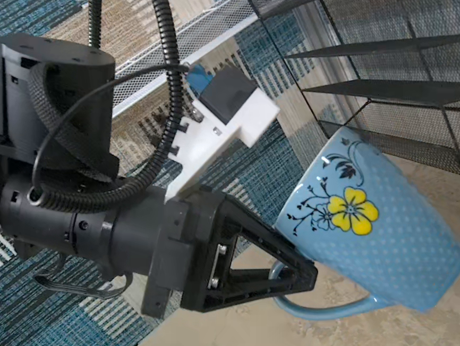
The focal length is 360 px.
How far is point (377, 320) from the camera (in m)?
0.456
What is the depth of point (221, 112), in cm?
23.4
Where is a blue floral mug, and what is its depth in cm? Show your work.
Pixel: (357, 217)
Edge pixels: (289, 198), (432, 306)
Size in pixels = √((432 - 289)² + (306 - 198)²) = 179 px
Real size ≈ 11.2 cm
Depth = focal length × real size / size in pixels = 360 × 11.2 / 179 = 22.5 cm
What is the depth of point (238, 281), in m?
0.250
